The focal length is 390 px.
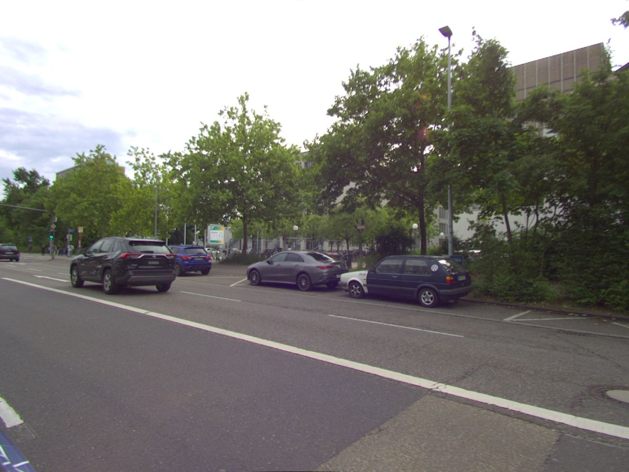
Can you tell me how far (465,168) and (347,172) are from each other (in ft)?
23.9

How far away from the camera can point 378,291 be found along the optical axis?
11.8m

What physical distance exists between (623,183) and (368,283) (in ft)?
22.1

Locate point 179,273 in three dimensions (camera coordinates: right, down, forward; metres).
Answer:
(-3.87, 1.04, 11.12)

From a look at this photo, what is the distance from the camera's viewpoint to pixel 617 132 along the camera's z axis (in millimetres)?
10970

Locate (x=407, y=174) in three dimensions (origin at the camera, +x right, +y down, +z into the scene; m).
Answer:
(3.93, -2.56, 16.93)

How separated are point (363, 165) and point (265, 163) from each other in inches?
432

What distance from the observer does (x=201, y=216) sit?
30341mm

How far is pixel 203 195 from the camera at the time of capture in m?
25.6

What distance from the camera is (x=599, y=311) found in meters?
9.85

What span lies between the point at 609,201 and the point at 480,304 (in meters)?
4.06

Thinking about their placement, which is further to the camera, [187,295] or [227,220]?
[227,220]

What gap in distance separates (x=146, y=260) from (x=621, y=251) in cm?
1195

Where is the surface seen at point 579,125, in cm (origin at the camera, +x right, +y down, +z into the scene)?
(634, -257, 965)

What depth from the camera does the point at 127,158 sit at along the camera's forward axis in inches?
1500

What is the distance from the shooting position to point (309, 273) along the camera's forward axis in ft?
46.1

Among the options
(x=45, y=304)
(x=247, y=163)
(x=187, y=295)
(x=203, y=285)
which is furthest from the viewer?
(x=247, y=163)

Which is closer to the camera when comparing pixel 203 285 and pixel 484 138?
pixel 484 138

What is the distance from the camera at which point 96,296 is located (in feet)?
37.0

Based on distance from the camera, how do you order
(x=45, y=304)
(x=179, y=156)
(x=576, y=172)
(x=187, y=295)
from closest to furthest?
(x=45, y=304) < (x=576, y=172) < (x=187, y=295) < (x=179, y=156)

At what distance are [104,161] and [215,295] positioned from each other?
40.8 meters

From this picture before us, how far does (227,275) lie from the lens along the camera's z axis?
2301 cm

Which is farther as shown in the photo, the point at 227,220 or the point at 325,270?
the point at 227,220
